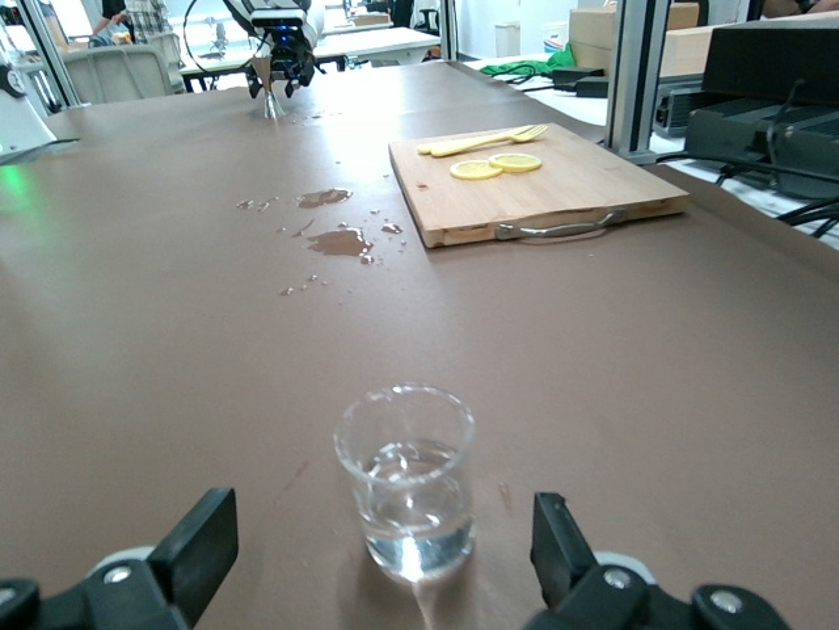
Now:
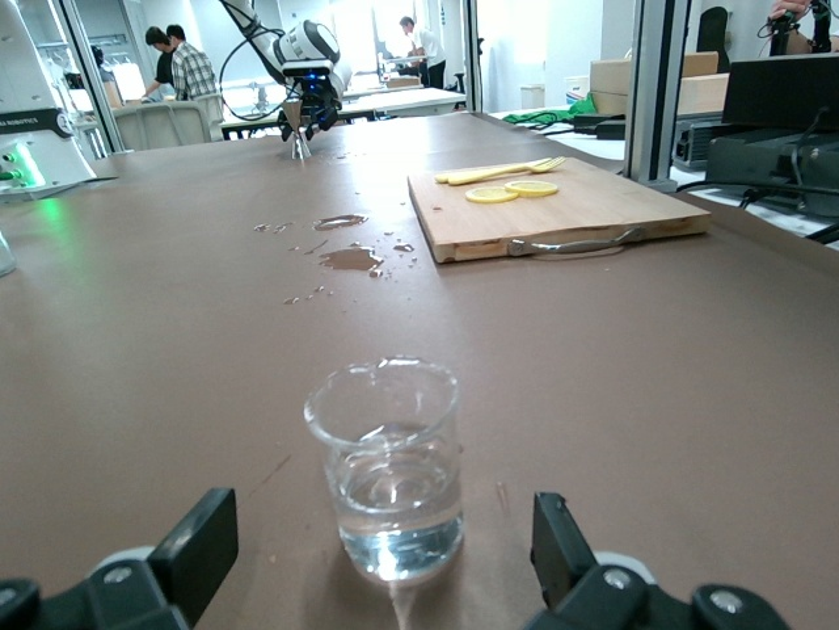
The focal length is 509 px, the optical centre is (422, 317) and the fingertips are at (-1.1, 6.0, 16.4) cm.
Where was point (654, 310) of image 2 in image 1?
[637, 300]
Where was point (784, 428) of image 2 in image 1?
[755, 424]
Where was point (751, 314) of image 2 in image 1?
[726, 304]
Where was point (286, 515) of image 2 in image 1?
[311, 521]
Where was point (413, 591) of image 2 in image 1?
[434, 589]
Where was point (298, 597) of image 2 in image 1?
[332, 599]
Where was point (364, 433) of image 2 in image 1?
[381, 448]
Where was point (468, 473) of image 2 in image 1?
[473, 474]
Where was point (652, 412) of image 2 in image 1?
[638, 409]
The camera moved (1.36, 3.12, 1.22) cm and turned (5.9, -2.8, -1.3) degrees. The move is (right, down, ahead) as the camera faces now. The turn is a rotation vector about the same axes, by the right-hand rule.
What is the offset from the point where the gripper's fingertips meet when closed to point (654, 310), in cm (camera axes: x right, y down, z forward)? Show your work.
Same point in image 1: (637, 300)
Lens distortion: small
With the camera's turn undone = (637, 300) rotated by (-5.9, 2.8, 1.3) degrees = (667, 358)
Disparity in y = 358 - 310 = 48 px
Pixels from centre = 358 - 317 = 41 px
Depth = (focal length × move down - pixels from centre × move ahead) / disparity = (509 × 3.12 - 41 × 1.22) / 48 = (1588.08 - 50.02) / 48 = 1538.06 / 48 = 32.0 cm
Right of the camera = (x - centre x) × depth / focal length = (654 - 422) × 32.0 / 509 = 14.6 cm
Down from the camera = (y - centre y) × depth / focal length = (310 - 317) × 32.0 / 509 = -0.4 cm
Offset = (right, down, depth) - fingertips = (14.6, -0.4, 32.0) - (-1.1, 6.0, 16.4) = (15.7, -6.4, 15.6) cm
Between the fingers? no
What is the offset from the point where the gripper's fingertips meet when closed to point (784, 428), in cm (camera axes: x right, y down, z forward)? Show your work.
Same point in image 1: (755, 424)
Lens distortion: small
With the camera's turn undone = (755, 424) rotated by (-5.9, 2.8, 1.3) degrees = (799, 493)
Disparity in y = 493 - 428 = 65 px
Pixels from centre = 493 - 317 = 176 px
Depth = (focal length × move down - pixels from centre × move ahead) / disparity = (509 × 3.12 - 176 × 1.22) / 65 = (1588.08 - 214.72) / 65 = 1373.36 / 65 = 21.1 cm
Right of the camera ≈ 15.2 cm
Down from the camera ≈ 4.7 cm
Offset = (right, down, depth) - fingertips = (15.2, 4.7, 21.1) - (-1.1, 6.0, 16.4) = (16.3, -1.3, 4.7) cm
Between the fingers? no
